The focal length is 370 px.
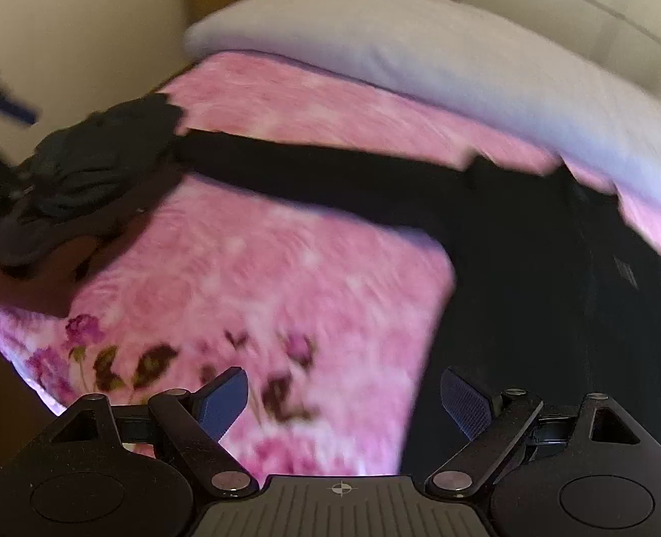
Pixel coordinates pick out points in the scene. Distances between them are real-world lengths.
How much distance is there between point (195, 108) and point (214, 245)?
306 millimetres

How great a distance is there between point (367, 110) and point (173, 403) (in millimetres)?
621

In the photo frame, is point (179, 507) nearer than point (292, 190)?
Yes

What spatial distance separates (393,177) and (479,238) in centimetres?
14.7

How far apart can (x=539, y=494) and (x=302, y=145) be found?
1.754 feet

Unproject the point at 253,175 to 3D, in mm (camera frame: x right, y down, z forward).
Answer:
(-103, -124, 484)

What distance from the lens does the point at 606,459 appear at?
0.157ft

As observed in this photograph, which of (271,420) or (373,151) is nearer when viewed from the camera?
(271,420)

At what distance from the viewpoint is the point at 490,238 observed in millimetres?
464

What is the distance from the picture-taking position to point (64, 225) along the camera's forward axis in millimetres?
346

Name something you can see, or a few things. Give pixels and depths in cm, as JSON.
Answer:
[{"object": "outstretched sleeve", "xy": [322, 169], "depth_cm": 50.3}, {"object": "dark crumpled garment", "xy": [89, 174], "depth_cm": 35.1}]

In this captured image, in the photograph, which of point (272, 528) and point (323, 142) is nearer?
point (272, 528)

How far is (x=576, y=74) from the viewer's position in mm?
646

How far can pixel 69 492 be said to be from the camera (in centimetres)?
4.1

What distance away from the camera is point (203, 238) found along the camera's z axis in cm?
43.0

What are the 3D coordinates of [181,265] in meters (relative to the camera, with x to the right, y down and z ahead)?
(-0.171, -0.004, 0.407)

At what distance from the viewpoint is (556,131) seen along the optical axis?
604 mm

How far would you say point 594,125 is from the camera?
1.914 feet
